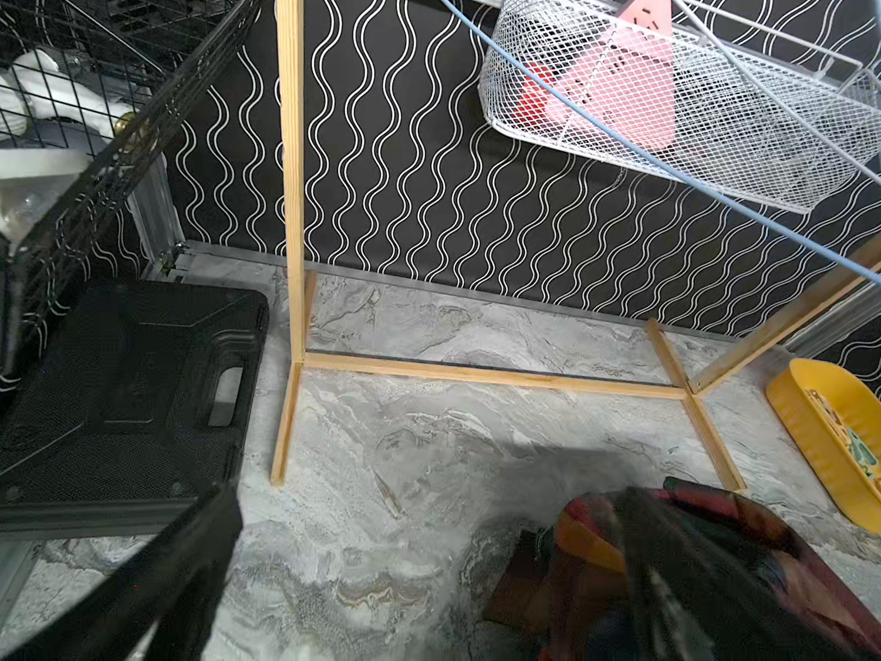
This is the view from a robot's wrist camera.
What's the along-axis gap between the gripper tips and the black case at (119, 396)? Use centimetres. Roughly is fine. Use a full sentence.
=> In the pointing direction, the distance still to close between the jaws and the black case at (119, 396) is 21 centimetres.
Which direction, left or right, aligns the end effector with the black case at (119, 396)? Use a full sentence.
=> Relative to the end effector, the black case at (119, 396) falls on the left.
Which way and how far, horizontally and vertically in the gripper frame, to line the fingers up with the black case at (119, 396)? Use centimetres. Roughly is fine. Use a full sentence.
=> Aligning the claw with the black case at (119, 396) in the gripper's frame takes 28 centimetres left and 15 centimetres down.
